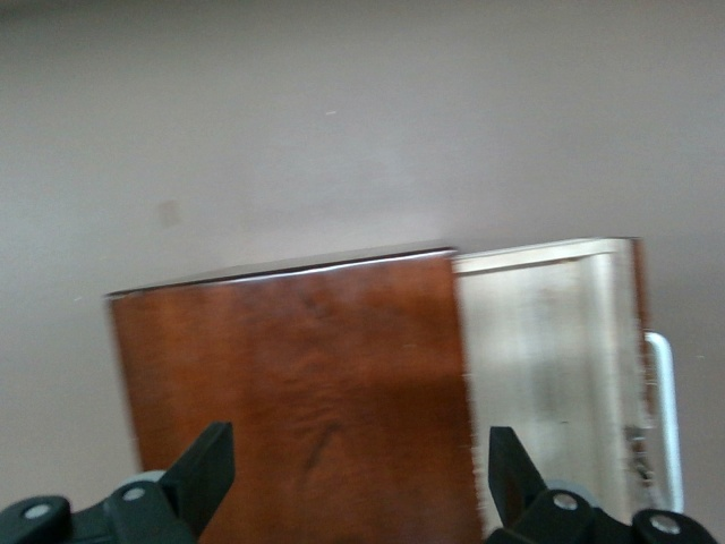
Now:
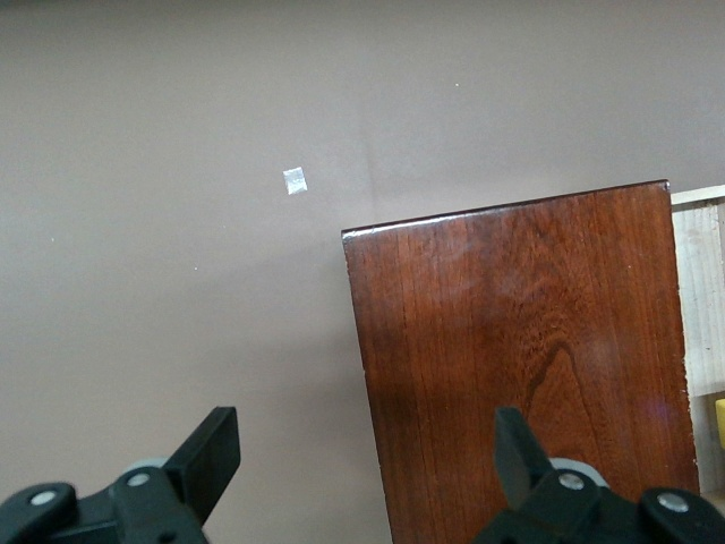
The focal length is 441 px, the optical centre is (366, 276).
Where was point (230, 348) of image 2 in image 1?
[111, 378]
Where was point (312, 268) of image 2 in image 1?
hidden
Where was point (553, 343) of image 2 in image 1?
[325, 424]
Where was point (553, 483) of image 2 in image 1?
on the gripper
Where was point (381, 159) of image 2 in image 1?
[254, 193]
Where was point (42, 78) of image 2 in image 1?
out of view
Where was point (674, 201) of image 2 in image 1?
[506, 261]
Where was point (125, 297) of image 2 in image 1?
[14, 323]
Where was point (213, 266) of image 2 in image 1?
[94, 297]
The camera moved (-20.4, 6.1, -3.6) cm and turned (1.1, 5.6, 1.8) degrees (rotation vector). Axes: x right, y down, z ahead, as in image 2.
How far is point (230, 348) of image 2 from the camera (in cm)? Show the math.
Match in image 1: (111, 378)
Lens distortion: small
With the camera's turn undone = (111, 378) rotated by (-1.1, -5.6, -1.8) degrees = (52, 403)
Disparity in x = 52 - 230 = -178 px
Pixels from centre = 52 - 366 = -314 px
Depth = (focal length * move right - pixels from centre * move ahead) / disparity = (441 * (-20.4) - (-314) * (-3.6)) / (-178) = (-8996.4 - 1130.4) / (-178) = -10126.8 / (-178) = 56.9 cm
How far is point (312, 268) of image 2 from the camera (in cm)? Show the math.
Match in image 1: hidden, so can't triangulate
Depth ≈ 55.2 cm
